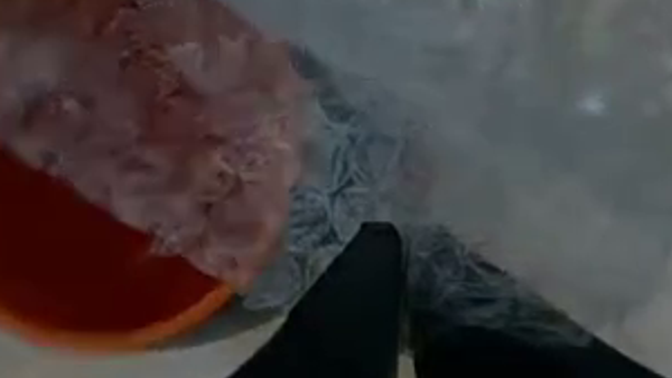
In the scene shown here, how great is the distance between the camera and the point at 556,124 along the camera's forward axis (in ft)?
0.738

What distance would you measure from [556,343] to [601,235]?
165 millimetres

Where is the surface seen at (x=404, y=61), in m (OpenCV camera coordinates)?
(0.022, -0.041, 0.229)

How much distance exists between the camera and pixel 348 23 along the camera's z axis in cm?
23.1

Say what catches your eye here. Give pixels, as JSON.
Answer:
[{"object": "mug", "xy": [34, 204]}, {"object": "bubble wrap", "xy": [390, 204]}]

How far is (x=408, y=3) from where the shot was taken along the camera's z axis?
229 mm

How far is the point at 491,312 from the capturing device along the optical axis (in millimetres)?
76

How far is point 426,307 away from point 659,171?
0.521 feet

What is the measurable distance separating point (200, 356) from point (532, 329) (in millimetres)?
198

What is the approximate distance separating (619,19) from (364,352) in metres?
0.187

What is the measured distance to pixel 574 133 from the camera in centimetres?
22.4

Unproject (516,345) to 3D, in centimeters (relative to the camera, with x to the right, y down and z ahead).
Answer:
(1.7, 1.5, 6.9)

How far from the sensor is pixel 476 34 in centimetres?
22.7

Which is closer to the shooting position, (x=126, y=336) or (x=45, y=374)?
(x=126, y=336)

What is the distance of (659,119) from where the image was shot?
0.220 m

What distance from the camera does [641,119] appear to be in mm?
221
